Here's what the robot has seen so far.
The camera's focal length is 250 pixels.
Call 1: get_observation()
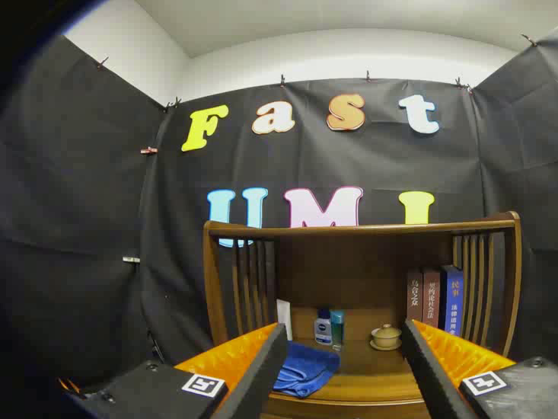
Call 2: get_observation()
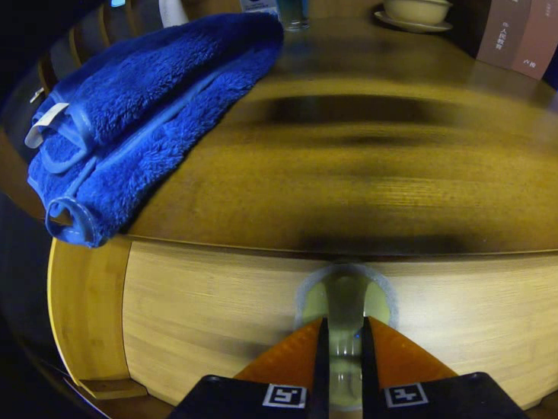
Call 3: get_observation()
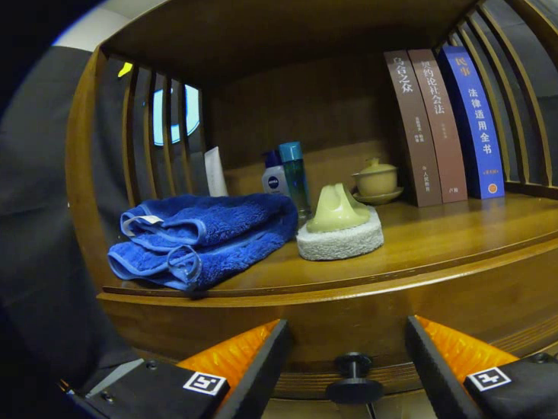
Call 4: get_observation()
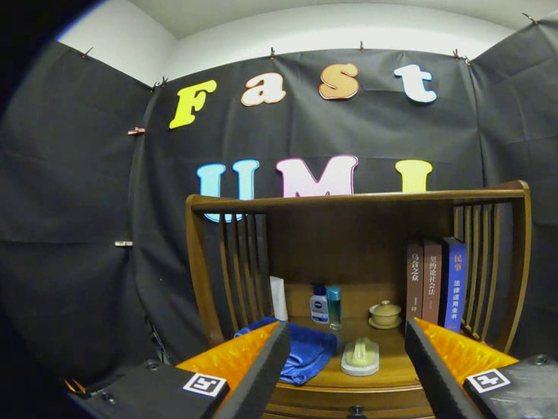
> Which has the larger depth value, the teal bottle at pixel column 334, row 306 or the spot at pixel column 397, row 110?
spot at pixel column 397, row 110
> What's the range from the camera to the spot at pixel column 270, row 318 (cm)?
54.9
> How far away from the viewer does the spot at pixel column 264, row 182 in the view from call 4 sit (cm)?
110.6
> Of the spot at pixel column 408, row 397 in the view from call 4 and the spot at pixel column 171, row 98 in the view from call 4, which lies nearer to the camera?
spot at pixel column 408, row 397 in the view from call 4
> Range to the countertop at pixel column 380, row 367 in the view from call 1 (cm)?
42.9
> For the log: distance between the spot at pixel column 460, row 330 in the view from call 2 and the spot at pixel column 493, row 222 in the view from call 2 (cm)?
14.1
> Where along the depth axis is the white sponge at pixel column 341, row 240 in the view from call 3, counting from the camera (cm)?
17.9
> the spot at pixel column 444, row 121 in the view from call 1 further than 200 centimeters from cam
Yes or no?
No
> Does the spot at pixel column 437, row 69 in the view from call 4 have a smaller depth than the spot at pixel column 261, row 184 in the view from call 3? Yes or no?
No
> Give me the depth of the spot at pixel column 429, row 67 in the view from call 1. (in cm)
119.3
